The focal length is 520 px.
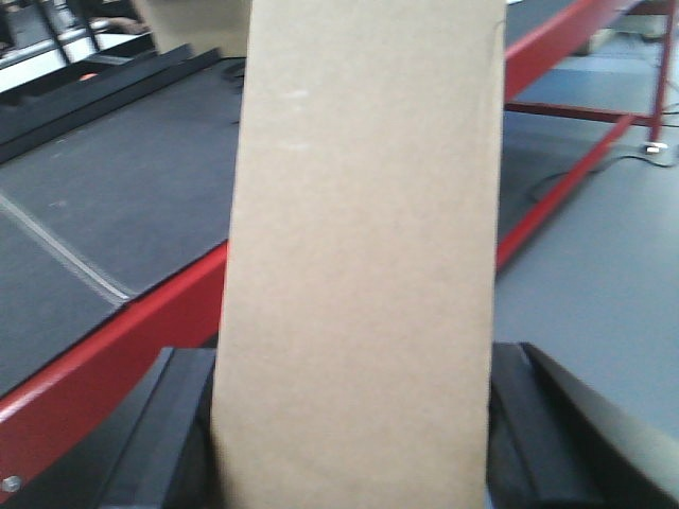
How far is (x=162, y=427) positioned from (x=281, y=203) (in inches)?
1.61

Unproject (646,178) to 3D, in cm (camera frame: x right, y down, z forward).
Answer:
(115.0, -21.7, 196.6)

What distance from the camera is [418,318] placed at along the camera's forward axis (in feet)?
0.29

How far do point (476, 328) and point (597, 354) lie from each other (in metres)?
1.48

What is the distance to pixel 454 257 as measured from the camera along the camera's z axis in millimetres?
90

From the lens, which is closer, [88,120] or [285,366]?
[285,366]

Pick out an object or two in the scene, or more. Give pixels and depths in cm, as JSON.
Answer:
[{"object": "cardboard box", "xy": [360, 266], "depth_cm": 9.0}]

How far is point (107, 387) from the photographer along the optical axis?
67.4cm

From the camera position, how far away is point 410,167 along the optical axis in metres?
0.09

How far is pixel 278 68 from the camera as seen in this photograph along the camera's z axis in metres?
0.10

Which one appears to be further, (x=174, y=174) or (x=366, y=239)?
(x=174, y=174)

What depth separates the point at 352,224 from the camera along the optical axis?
9.1 cm

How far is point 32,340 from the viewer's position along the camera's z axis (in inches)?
27.16

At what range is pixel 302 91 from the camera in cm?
9.6

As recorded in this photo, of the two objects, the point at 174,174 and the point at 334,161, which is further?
the point at 174,174

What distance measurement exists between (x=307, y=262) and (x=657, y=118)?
2332 mm

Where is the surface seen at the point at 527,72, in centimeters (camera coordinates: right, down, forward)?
(43.0, -37.4, 119.6)

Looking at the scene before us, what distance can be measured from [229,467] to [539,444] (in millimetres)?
49
